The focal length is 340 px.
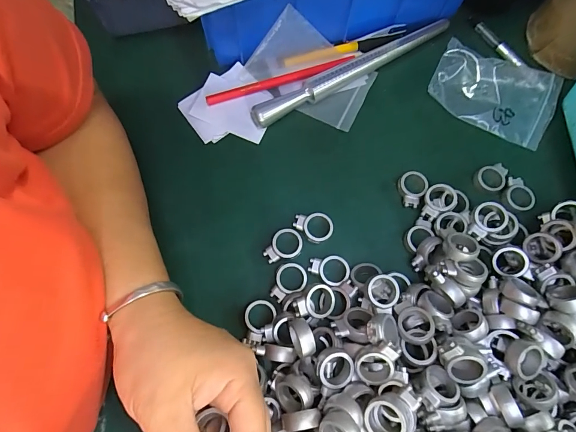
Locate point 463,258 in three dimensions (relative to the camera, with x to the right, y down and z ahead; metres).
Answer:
(0.137, 0.033, 0.265)

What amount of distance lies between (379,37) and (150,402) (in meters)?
0.366

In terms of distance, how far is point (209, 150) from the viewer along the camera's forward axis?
333 mm

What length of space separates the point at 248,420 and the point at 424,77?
34.3 centimetres

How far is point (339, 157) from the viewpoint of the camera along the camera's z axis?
12.97 inches

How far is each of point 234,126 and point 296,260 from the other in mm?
144

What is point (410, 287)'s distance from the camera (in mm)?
280

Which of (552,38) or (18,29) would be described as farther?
(552,38)

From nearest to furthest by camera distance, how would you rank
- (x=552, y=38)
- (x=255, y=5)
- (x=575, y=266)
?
1. (x=575, y=266)
2. (x=255, y=5)
3. (x=552, y=38)

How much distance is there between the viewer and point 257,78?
1.133 ft

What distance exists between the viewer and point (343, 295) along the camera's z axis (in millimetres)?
272

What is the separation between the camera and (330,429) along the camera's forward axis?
22.1 cm

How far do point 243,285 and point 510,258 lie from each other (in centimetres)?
22.4

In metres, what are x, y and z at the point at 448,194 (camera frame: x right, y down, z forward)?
(0.145, -0.020, 0.309)

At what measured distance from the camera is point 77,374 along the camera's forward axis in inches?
7.35

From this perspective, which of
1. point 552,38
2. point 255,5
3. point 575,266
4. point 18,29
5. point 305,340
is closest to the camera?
point 18,29

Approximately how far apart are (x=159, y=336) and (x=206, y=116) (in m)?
0.220

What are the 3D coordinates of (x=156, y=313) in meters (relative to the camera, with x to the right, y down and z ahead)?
(-0.075, 0.056, 0.195)

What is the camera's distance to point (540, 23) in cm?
35.2

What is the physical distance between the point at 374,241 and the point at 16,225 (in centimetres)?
24.9

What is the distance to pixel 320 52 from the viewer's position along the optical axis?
13.86 inches

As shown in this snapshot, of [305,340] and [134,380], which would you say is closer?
[134,380]

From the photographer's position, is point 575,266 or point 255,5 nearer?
point 575,266
